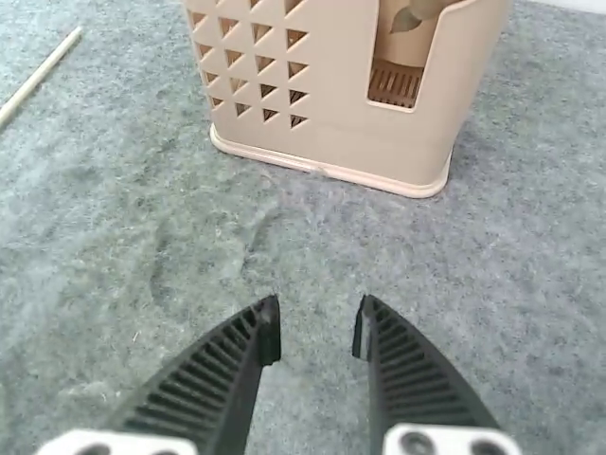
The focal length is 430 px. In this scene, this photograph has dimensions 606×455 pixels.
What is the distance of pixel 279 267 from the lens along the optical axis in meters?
0.231

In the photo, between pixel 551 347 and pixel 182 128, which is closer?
pixel 551 347

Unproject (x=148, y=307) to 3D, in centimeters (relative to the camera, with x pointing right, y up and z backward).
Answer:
(-7.8, -4.3, -22.1)

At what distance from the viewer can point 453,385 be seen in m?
0.092

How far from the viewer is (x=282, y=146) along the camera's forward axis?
0.269 m

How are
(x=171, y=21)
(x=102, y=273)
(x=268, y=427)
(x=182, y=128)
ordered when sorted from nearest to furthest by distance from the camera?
(x=268, y=427) < (x=102, y=273) < (x=182, y=128) < (x=171, y=21)

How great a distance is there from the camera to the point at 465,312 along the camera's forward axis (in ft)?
0.706

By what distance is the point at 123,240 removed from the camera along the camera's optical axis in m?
0.243

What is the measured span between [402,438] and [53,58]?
38.0cm

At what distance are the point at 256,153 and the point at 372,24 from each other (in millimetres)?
113

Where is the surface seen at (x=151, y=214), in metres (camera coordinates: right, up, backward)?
(-0.087, 0.005, -0.252)

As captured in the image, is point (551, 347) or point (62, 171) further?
point (62, 171)

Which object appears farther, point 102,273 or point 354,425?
point 102,273

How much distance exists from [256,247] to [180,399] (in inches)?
6.00

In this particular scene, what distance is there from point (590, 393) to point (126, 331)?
21.9cm

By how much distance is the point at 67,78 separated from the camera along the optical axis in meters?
0.327

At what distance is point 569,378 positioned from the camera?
197 millimetres

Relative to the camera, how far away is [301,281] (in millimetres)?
226

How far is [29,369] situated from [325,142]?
0.191 meters

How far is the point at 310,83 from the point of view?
0.735ft

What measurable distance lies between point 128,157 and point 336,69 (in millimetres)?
148

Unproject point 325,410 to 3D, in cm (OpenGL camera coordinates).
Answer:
(1.1, -8.3, -19.1)

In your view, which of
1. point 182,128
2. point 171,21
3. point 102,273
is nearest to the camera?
point 102,273
